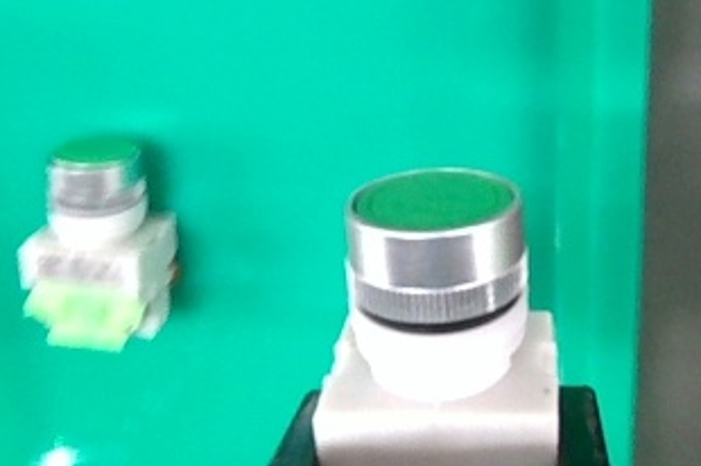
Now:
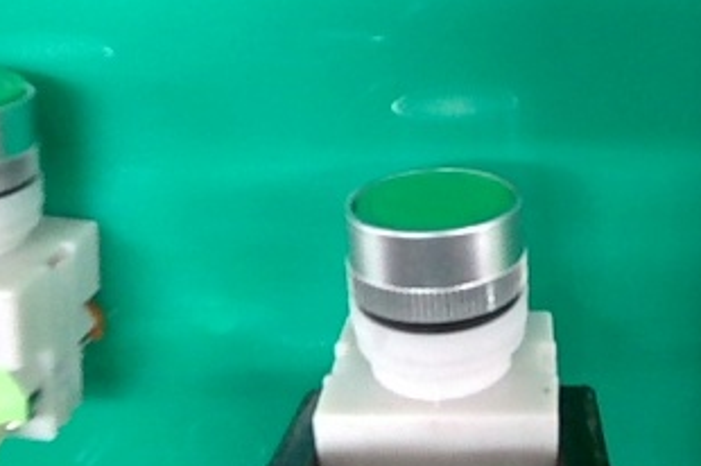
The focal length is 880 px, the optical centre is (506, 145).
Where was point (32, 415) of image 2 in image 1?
[144, 322]
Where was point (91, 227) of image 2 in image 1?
[173, 218]
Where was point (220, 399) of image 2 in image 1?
[246, 316]
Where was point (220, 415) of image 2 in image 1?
[246, 325]
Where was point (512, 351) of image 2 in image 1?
moved
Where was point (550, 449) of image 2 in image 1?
moved
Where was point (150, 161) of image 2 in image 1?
[200, 185]
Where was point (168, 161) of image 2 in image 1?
[210, 184]
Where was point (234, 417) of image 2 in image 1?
[254, 327]
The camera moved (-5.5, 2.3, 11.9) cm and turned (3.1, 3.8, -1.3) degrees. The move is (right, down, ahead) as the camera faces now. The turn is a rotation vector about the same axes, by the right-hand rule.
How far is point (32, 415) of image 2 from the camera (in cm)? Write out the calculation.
Match in image 1: (144, 322)
Lens distortion: small
Without the rotation = (144, 322) rotated by (-3.1, -3.8, 1.3) degrees = (64, 369)
Parallax in y = 369 - 415 = -46 px
Pixels from centre = 369 - 145 = 224 px
Depth = (focal length * move down - pixels from centre * move ahead) / parallax = (880 * 2.3 - 224 * 11.9) / (-46) = (2024 - 2665.6) / (-46) = -641.6 / (-46) = 13.9 cm
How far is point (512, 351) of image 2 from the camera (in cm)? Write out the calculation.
Match in image 1: it moved, so can't triangulate
Depth ~ 13.4 cm
